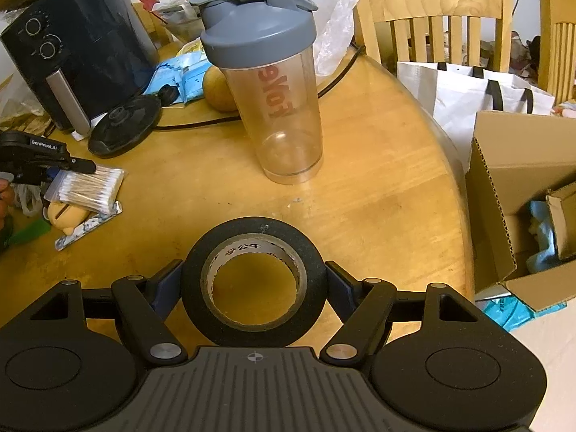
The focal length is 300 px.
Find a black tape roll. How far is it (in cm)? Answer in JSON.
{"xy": [240, 236], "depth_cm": 13.7}
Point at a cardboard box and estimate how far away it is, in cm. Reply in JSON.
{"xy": [505, 169], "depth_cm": 35.3}
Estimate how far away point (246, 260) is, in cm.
28.5
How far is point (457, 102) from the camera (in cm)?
41.4
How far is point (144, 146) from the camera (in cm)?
44.2
